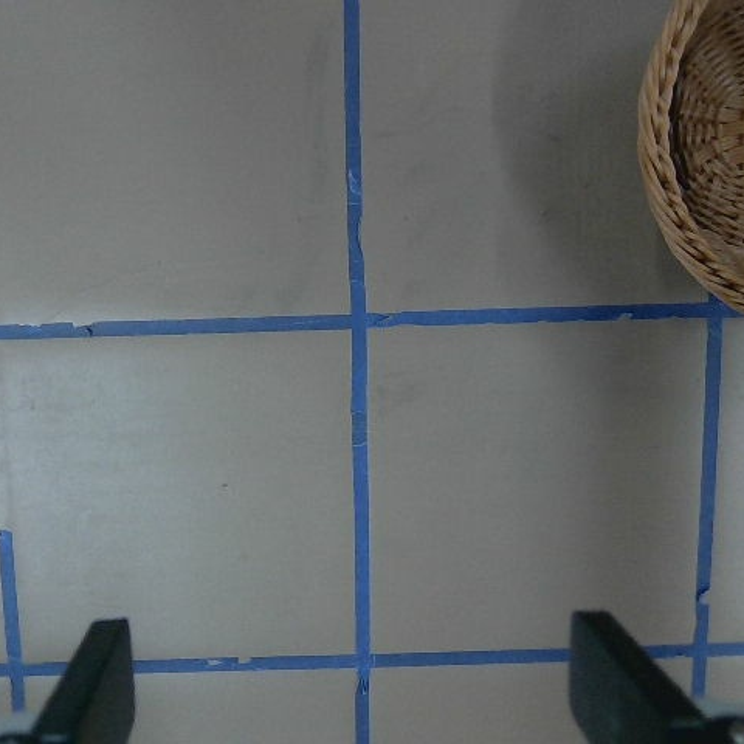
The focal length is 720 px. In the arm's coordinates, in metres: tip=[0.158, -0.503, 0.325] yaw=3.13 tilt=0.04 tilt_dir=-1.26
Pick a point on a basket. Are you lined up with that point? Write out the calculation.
Basket: at (712, 107)
Going straight down, the gripper lands at: (319, 432)
Offset right in the picture ≈ 0.248 m
Offset up in the picture ≈ 0.204 m
Picture right, in the arm's axes = (cos(yaw), sin(yaw)) = (cos(3.13), sin(3.13)) = (-1.000, 0.012)
Picture up, in the arm's axes = (-sin(yaw), cos(yaw)) = (-0.012, -1.000)
Move = offset right * picture right + offset up * picture up = 0.248 * (-1.000, 0.012) + 0.204 * (-0.012, -1.000) = (-0.250, -0.201) m
Target = tip + move = (0.158, -0.503) + (-0.250, -0.201) = (-0.092, -0.704) m
Distance to move = sqrt((-0.250)^2 + (-0.201)^2) = 0.321 m
Lined up (within 0.02 m)? 0.321 >= 0.02, so no
